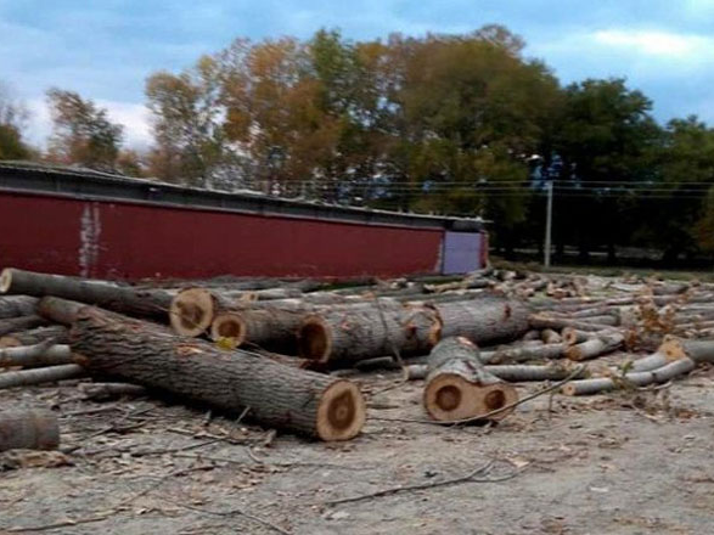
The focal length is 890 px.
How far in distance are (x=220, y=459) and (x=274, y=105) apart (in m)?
52.6

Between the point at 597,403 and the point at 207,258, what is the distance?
1625 centimetres

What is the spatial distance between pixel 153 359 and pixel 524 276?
25218mm

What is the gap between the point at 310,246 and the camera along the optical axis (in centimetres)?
2791

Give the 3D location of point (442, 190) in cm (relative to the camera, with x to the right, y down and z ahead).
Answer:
(503, -457, 5222)

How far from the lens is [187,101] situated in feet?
201

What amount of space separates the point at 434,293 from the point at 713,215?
35.5 metres

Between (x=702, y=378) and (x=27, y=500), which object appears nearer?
(x=27, y=500)

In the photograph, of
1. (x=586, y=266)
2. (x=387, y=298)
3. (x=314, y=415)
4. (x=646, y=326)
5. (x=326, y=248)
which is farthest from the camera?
(x=586, y=266)

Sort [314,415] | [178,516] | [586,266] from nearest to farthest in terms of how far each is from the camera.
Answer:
[178,516] → [314,415] → [586,266]

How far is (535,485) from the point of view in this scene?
5.85m

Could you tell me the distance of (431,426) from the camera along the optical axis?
7.63 meters

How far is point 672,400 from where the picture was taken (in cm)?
920

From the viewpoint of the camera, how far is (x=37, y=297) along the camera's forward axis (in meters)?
10.5

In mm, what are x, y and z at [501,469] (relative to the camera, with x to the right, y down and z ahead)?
(1026, 1437, 6239)

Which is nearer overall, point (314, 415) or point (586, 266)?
point (314, 415)

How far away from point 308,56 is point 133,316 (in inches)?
2089

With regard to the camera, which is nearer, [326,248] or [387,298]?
[387,298]

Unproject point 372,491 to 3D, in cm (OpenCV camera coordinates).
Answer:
(10, 143, 564)

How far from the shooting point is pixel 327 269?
94.1 feet

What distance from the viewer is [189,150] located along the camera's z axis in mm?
61079

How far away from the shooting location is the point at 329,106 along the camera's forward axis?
59411 mm

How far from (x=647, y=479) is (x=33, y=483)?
4.04 metres
